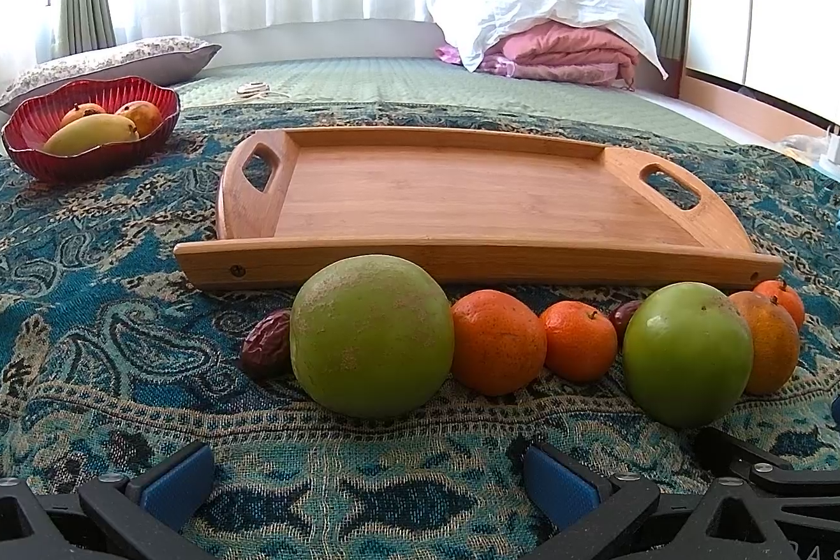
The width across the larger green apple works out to 5 cm.
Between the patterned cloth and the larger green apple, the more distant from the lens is the patterned cloth.
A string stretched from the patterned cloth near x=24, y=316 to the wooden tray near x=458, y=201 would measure 27 cm.
